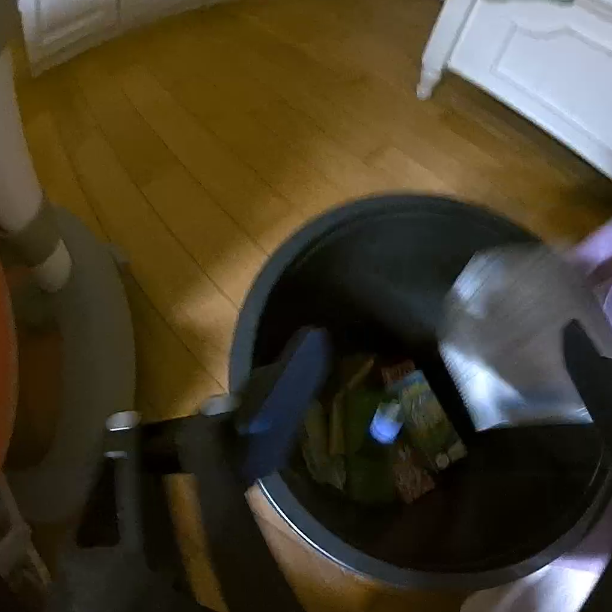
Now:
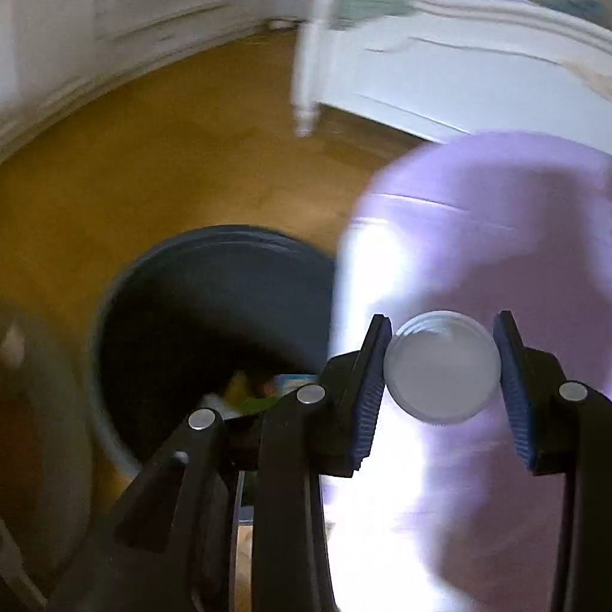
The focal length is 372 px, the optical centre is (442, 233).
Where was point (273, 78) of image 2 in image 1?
[390, 30]
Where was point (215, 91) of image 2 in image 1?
[328, 29]
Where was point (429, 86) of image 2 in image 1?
[569, 81]
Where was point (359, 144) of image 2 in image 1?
[477, 120]
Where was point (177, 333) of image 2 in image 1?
[326, 311]
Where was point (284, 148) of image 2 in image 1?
[399, 104]
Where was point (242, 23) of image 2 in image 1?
out of view
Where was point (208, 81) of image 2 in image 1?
[320, 17]
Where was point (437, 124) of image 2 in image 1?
[571, 124]
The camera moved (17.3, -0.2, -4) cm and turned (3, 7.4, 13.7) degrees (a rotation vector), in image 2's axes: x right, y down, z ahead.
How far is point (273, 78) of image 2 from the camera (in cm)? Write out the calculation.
In image 1: (390, 30)
Lens distortion: too large to triangulate
Estimated depth: about 155.6 cm
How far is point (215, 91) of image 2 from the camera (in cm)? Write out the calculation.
In image 1: (328, 29)
Lens distortion: too large to triangulate
Estimated depth: about 134.0 cm
